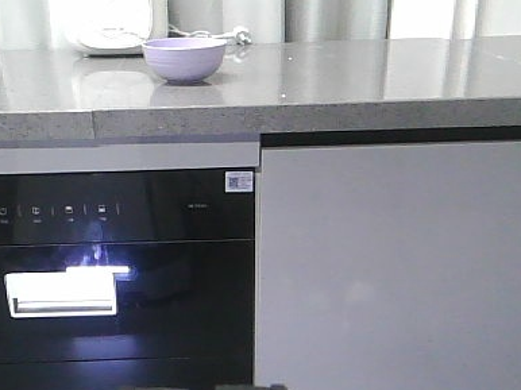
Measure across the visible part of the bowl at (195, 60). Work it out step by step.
Physical size ~ 11.6 cm
Opposite edges: (146, 60), (222, 60)
Apparent size = 222 - 146 = 76 px
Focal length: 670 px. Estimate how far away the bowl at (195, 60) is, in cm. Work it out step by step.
Depth = focal length * physical size / apparent size = 670 * 11.6 / 76 = 102.3 cm
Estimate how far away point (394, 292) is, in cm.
103.9
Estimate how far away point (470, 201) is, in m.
0.98
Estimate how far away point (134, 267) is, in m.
1.02
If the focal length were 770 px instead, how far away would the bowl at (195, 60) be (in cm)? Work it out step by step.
Depth = focal length * physical size / apparent size = 770 * 11.6 / 76 = 117.5 cm
